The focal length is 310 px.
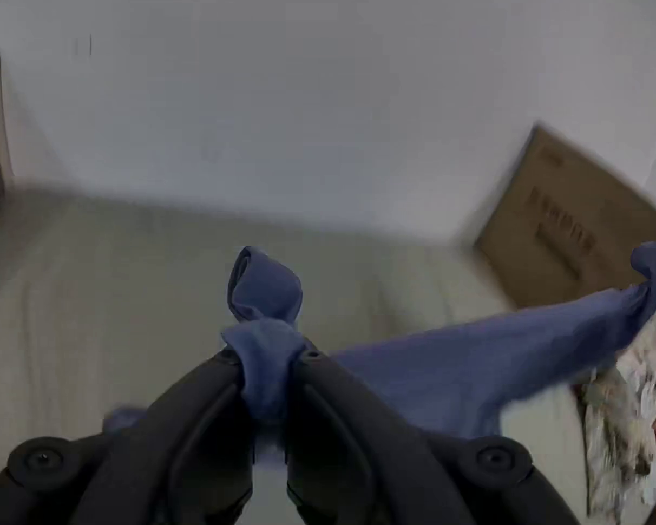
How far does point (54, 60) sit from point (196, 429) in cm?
79.4

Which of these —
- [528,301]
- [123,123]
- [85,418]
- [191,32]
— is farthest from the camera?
[528,301]

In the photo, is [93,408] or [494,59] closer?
[93,408]

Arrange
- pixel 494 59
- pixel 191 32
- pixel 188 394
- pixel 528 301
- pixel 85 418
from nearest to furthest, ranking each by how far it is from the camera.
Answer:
pixel 188 394
pixel 85 418
pixel 191 32
pixel 494 59
pixel 528 301

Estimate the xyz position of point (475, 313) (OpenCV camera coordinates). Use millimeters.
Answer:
(366, 134, 716)

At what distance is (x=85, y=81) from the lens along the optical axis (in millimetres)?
441

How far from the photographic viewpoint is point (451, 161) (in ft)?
2.646

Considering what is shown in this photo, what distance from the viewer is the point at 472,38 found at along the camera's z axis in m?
0.569

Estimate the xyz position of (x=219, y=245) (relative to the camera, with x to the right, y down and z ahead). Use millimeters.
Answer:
(-220, -31, 601)

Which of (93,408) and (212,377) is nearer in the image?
(212,377)

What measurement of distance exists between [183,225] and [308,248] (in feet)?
0.929

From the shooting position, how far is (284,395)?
95 millimetres

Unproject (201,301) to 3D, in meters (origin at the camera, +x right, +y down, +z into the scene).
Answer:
(-0.209, 0.070, 0.486)

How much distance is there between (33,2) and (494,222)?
145.6cm

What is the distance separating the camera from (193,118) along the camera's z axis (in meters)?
0.576

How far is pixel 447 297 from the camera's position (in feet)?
2.375

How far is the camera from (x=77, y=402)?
28.3cm

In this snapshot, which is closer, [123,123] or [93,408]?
[93,408]

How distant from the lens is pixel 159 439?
0.181 feet

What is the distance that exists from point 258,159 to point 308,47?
0.286 meters

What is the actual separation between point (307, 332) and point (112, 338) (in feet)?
1.022

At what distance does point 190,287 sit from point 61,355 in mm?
246

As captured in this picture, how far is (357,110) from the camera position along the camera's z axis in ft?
2.130
